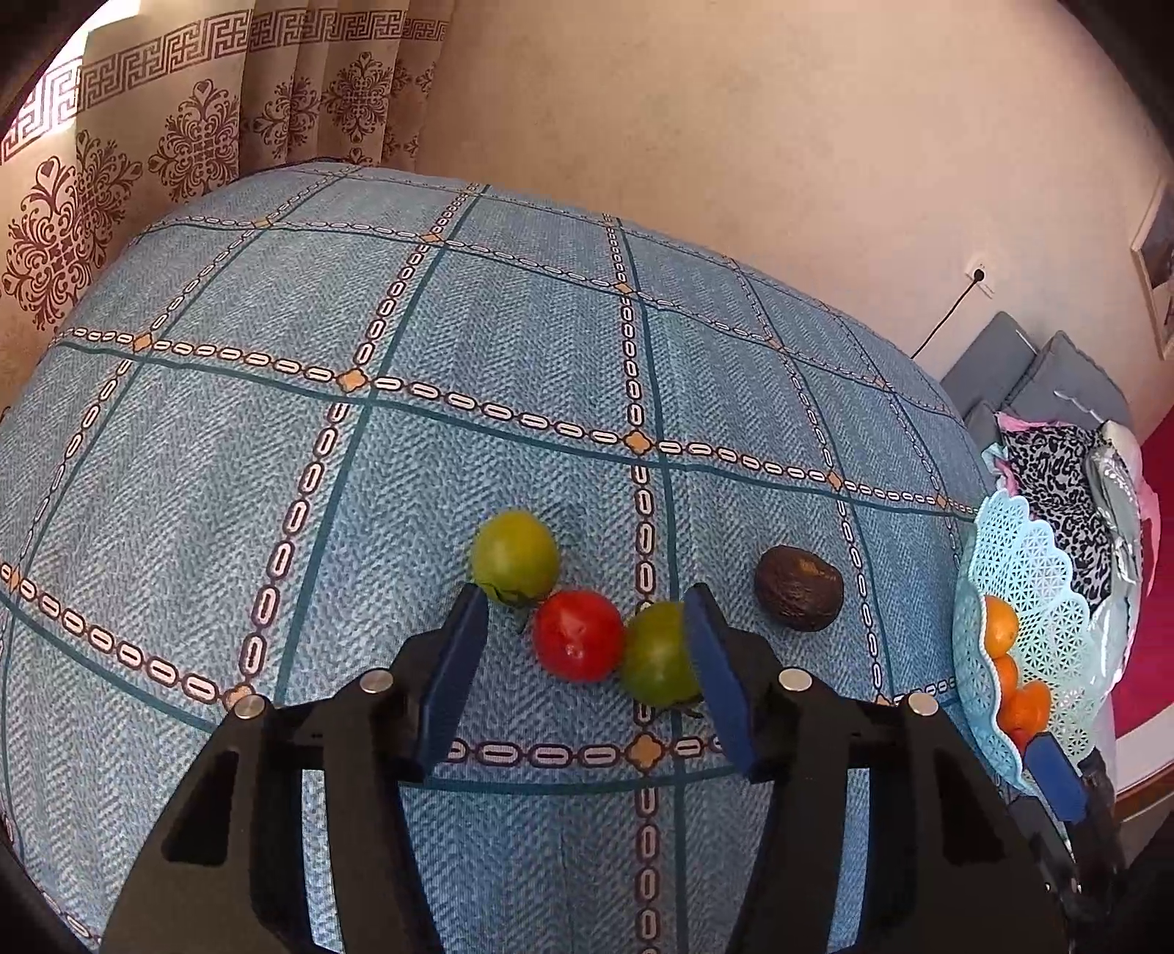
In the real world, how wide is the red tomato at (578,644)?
2.7 cm
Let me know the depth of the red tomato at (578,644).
12.3 cm
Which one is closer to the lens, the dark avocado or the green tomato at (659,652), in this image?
the green tomato
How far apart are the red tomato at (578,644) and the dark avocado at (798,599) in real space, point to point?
9.0 cm
